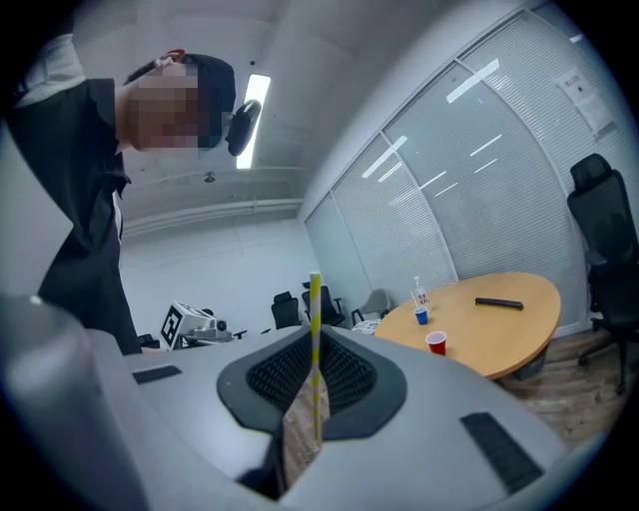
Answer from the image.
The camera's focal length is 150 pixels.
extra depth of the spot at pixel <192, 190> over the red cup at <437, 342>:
5.6 ft
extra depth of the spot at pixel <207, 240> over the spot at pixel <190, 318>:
7.4 ft
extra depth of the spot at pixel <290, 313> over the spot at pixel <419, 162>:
4.4 ft
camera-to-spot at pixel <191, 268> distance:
7.2 ft
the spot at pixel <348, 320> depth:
8.4 ft
